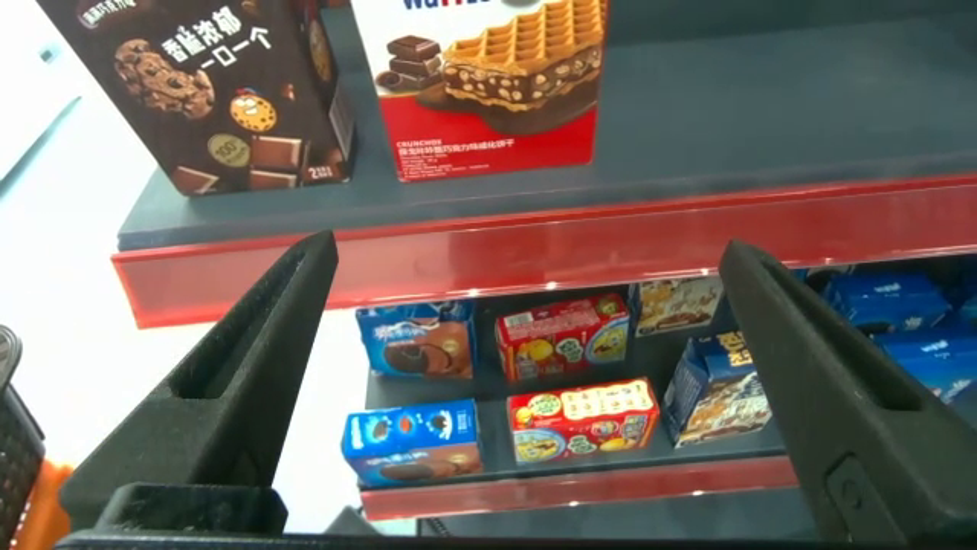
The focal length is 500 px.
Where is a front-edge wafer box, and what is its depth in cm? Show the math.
Position in the image: (486, 66)
Endpoints: (377, 90), (597, 90)
Apparent size = 597 - 377 = 220 px
Real size ≈ 8.5 cm
Distance = focal length * real size / apparent size = 500 * 8.5 / 220 = 19.3 cm
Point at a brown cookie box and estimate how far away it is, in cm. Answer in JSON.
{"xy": [211, 69], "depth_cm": 18.0}
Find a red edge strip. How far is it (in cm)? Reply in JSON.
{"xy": [751, 474], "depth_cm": 49.1}
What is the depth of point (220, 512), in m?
0.067
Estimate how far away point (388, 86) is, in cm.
18.5
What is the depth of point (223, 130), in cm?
19.9
